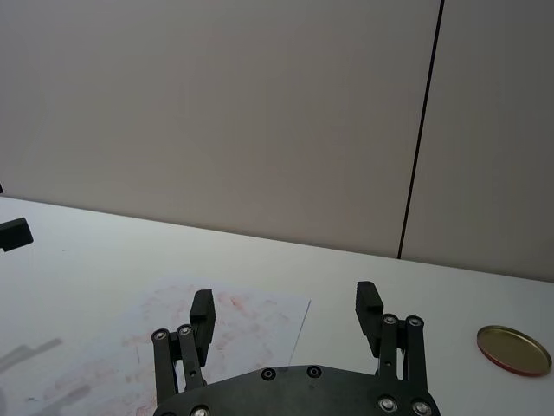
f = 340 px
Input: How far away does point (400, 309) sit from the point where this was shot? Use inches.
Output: 17.0 in
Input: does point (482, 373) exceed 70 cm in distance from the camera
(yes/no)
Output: no
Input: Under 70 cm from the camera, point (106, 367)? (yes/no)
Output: yes
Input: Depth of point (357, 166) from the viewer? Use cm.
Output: 54.0 cm
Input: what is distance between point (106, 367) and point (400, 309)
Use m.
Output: 0.339 m
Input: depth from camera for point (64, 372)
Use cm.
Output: 32.0 cm
